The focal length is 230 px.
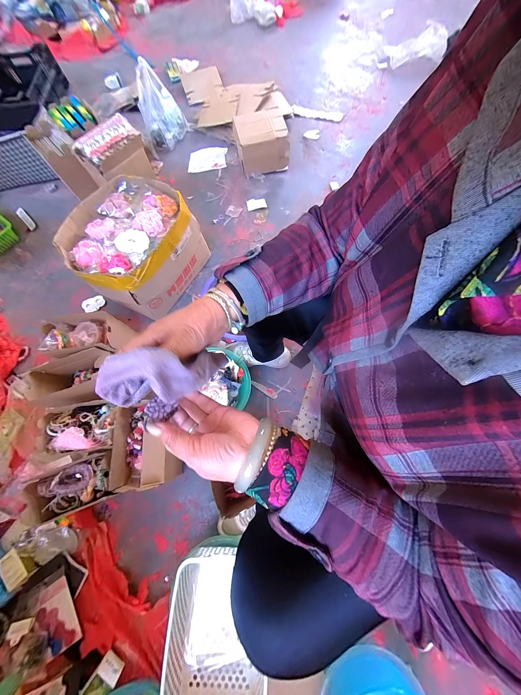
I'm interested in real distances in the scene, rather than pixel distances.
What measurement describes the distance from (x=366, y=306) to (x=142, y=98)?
5.591 ft

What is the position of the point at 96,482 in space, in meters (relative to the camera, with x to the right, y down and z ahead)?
(-0.400, 0.326, 0.565)

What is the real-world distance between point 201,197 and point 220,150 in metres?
0.36

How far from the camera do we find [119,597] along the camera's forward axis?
59.5 centimetres

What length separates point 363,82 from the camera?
4.628ft

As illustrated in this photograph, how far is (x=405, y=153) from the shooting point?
18.2 cm

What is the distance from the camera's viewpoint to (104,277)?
25.37 inches

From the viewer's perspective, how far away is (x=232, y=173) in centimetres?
117.7

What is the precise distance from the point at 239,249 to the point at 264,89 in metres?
1.08

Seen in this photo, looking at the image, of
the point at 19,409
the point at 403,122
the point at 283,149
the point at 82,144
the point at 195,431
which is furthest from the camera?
the point at 283,149

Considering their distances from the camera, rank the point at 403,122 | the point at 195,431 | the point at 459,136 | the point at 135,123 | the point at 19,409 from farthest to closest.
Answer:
the point at 135,123
the point at 19,409
the point at 195,431
the point at 403,122
the point at 459,136

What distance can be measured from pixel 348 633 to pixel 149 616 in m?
0.62

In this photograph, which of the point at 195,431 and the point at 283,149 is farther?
the point at 283,149

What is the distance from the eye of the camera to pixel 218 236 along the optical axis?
1.01m

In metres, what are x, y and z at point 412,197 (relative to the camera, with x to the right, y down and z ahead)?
(0.125, -0.124, 0.186)

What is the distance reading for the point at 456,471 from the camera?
0.17 m

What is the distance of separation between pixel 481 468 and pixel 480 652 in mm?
132

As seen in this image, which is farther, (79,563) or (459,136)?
(79,563)

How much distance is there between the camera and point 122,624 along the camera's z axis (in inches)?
22.97

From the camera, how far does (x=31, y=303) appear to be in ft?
3.17

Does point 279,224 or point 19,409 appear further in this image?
point 279,224

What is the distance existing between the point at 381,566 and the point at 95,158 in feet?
4.65

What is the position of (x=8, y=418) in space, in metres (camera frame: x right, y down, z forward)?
(-0.836, 0.232, 0.767)
